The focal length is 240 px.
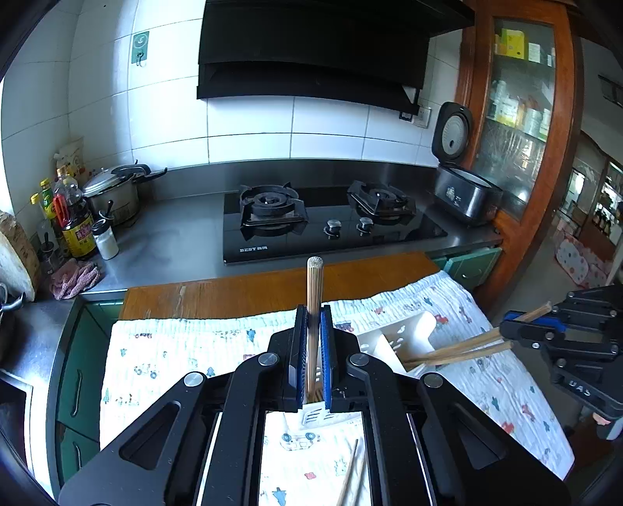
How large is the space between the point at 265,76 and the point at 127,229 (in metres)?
0.704

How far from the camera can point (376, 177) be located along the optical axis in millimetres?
1069

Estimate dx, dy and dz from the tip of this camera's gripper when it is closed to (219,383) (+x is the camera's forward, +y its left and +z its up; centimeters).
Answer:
(-6.1, 3.3, -1.1)

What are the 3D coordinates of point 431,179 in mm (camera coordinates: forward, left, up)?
(1174, -647, 400)

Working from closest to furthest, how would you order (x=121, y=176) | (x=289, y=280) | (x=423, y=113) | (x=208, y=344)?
(x=208, y=344) → (x=289, y=280) → (x=121, y=176) → (x=423, y=113)

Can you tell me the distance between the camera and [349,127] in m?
0.916

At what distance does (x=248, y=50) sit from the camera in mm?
549

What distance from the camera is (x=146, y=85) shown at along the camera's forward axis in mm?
553

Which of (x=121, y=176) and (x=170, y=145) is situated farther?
(x=170, y=145)

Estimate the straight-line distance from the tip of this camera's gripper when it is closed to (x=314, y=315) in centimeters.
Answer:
1.7

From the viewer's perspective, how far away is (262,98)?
2.456 feet

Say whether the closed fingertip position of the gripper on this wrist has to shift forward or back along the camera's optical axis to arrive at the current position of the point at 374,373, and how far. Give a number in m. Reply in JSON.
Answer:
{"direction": "back", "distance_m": 0.059}

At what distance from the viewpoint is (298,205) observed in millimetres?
736

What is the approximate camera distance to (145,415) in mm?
45

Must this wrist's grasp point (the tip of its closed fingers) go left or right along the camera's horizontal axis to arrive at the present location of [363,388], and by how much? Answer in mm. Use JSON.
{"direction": "right", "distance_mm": 17}

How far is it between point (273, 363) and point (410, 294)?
481mm

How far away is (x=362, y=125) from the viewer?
92.3cm

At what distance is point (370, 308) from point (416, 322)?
18.0 centimetres

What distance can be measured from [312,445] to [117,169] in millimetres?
915

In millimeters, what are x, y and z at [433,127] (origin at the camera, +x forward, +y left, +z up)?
(1010, -611, 638)

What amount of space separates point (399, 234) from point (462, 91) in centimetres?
93.1

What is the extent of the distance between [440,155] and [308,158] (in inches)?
23.29

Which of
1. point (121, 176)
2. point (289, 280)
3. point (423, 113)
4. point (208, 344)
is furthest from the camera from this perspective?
point (423, 113)

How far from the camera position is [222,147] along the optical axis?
2.678 feet

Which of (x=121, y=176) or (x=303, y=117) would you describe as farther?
(x=303, y=117)

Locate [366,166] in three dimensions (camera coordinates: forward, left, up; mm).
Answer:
(1022, -237, 388)

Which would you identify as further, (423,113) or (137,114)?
(423,113)
